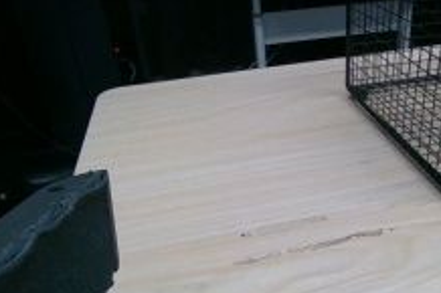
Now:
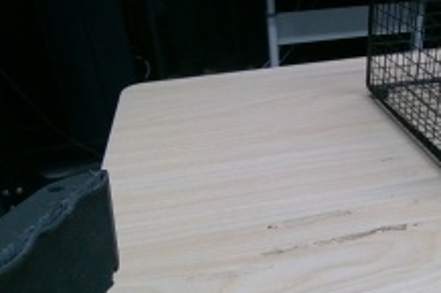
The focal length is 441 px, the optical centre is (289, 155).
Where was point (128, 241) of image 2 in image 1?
hidden
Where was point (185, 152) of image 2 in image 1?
[160, 158]
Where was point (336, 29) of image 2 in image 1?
[323, 28]
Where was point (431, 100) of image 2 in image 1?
[408, 101]
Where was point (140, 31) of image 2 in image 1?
[124, 33]
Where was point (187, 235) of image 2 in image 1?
[158, 245]
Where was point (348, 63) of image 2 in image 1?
[332, 63]
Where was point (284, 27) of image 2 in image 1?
[270, 27]
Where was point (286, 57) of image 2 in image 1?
[273, 57]
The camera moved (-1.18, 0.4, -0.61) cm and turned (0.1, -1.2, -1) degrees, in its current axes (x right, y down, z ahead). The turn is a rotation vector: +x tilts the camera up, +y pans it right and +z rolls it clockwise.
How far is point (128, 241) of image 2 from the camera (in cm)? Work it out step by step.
In image 1: hidden, so can't triangulate
Estimated depth ~ 28.2 cm
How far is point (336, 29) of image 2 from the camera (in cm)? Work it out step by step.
In image 1: (323, 28)
Lens distortion: small
With the camera's turn undone = (323, 28) rotated by (-0.1, 1.2, 1) degrees = (334, 29)
Disparity in x = 334 - 336 = -2 px, too small to triangulate
Estimated depth ~ 209.3 cm
